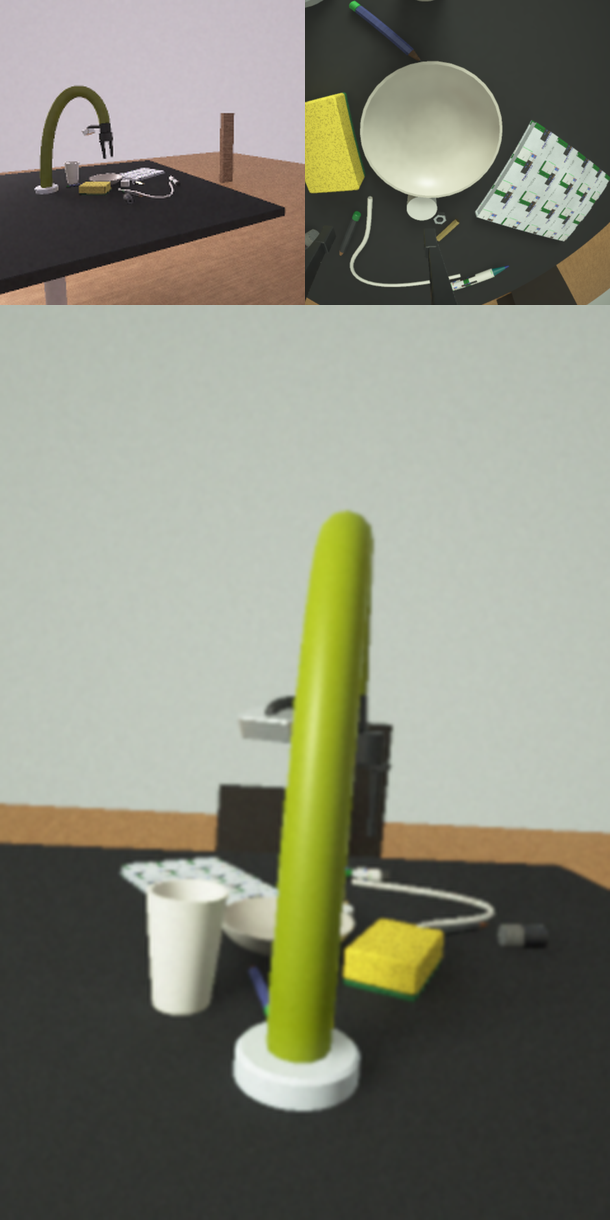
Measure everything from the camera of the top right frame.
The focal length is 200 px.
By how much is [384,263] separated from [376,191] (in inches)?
6.39

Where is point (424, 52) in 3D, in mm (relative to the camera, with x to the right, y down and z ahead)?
(-33, -110, 203)

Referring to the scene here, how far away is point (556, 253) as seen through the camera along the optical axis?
1.270 ft

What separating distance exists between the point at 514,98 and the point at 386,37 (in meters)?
0.16

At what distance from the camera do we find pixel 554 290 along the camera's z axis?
1.27m

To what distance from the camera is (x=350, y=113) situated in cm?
21.3

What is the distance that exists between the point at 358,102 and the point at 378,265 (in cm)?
29.1

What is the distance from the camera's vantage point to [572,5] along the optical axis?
0.20 metres

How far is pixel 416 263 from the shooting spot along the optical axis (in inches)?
12.75

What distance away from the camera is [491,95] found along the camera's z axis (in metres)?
0.20

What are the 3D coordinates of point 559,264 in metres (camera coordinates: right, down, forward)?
(1.026, 1.045, 1.605)

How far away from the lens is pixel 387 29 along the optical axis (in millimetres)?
178

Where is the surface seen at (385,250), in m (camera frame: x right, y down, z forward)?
(-0.116, 0.168, 0.302)

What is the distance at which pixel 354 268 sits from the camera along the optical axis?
31.4 centimetres

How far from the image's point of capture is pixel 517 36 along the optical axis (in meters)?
0.21
